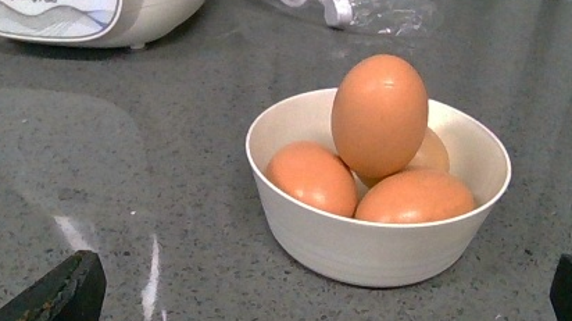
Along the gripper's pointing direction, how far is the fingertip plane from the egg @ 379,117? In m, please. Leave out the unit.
0.131
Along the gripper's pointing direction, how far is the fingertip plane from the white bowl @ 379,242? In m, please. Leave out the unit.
0.087
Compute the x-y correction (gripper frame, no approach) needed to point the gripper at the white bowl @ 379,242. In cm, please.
3.2 to the right / 6.7 down
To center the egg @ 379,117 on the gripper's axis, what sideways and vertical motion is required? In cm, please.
3.6 to the right / 3.7 down
